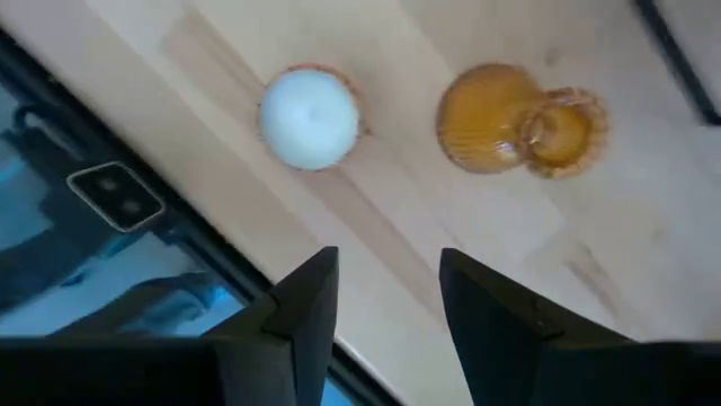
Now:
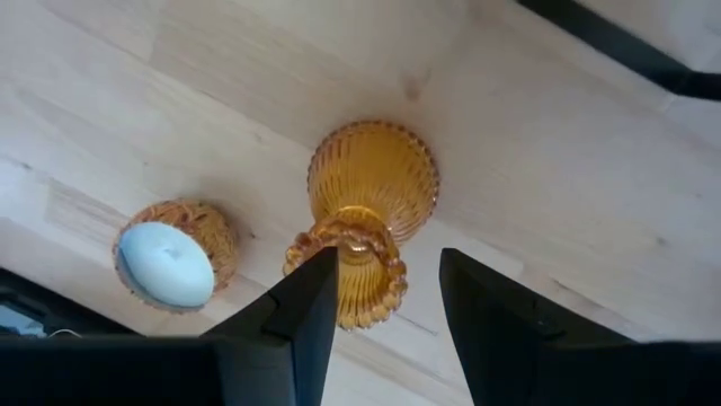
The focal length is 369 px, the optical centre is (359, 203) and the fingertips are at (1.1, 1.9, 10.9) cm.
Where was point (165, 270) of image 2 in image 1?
[295, 130]
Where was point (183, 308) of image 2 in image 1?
[298, 170]
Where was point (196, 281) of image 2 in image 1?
[322, 147]
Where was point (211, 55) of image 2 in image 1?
out of view
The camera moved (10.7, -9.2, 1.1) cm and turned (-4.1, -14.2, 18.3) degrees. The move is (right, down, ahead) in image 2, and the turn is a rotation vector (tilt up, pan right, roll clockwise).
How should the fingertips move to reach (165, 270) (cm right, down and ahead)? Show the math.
In image 1: (295, 130)
Lens distortion: small
Without the rotation = (295, 130) rotated by (4.1, 14.2, -18.3) degrees = (362, 114)
Disparity in x = 362 - 165 = 197 px
Pixels from centre = 362 - 359 = 3 px
Depth = (focal length * move right - pixels from centre * move ahead) / disparity = (369 * 10.7 - 3 * 1.1) / 197 = (3948.3 - 3.3) / 197 = 3945 / 197 = 20.0 cm
Right of the camera = (x - centre x) * depth / focal length = (165 - 359) * 20.0 / 369 = -10.5 cm
Down from the camera = (y - centre y) * depth / focal length = (270 - 203) * 20.0 / 369 = 3.6 cm
From the fingertips = (right, down, depth) - fingertips = (-10.5, 3.6, 20.0) - (1.1, 1.9, 10.9) = (-11.6, 1.7, 9.1) cm
Is that point where the fingertips would close? no
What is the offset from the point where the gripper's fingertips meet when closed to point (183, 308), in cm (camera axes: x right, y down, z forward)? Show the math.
In image 1: (298, 170)
Lens distortion: small
Without the rotation = (298, 170) rotated by (4.1, 14.2, -18.3) degrees = (377, 150)
Disparity in x = 377 - 183 = 194 px
Pixels from centre = 377 - 359 = 18 px
Depth = (focal length * move right - pixels from centre * move ahead) / disparity = (369 * 10.7 - 18 * 1.1) / 194 = (3948.3 - 19.8) / 194 = 3928.5 / 194 = 20.2 cm
Right of the camera: about -9.8 cm
Down from the camera: about 5.9 cm
From the fingertips = (right, down, depth) - fingertips = (-9.8, 5.9, 20.2) - (1.1, 1.9, 10.9) = (-10.9, 4.0, 9.3) cm
Is that point where the fingertips would close? no
